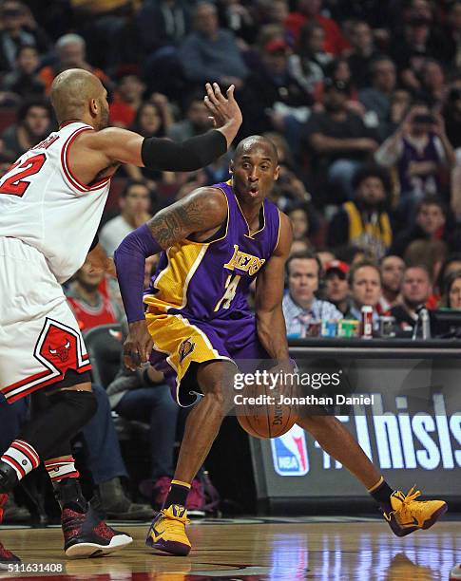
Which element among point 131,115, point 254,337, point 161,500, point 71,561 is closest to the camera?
point 71,561

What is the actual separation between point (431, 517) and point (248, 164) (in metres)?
1.96

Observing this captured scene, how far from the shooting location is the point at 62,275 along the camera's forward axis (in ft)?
32.0

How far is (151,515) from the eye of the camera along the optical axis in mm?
13992

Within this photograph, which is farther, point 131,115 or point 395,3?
point 395,3

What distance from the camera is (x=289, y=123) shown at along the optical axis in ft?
85.0

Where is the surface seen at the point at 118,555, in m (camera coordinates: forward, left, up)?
(9.96, 0.48, -1.14)

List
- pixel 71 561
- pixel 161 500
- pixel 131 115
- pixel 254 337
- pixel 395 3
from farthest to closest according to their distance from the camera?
pixel 395 3, pixel 131 115, pixel 161 500, pixel 254 337, pixel 71 561

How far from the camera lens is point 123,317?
1650cm

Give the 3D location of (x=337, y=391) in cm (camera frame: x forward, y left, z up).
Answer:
(1492, -69, -65)

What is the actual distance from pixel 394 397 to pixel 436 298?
16.0ft

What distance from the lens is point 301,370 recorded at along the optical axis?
14.7m

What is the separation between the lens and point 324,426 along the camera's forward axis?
36.9 feet

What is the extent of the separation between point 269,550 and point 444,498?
14.8 ft

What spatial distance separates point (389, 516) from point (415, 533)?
130 cm

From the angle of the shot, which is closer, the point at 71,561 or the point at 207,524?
the point at 71,561

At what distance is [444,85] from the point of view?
30.4 metres

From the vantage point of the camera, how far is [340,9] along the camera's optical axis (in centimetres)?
3275

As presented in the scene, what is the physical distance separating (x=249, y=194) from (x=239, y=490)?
416 cm

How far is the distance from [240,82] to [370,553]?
16384 millimetres

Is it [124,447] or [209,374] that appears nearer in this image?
[209,374]

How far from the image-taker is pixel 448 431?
15.0 m

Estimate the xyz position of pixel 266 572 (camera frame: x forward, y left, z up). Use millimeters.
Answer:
(8648, -135, -1054)
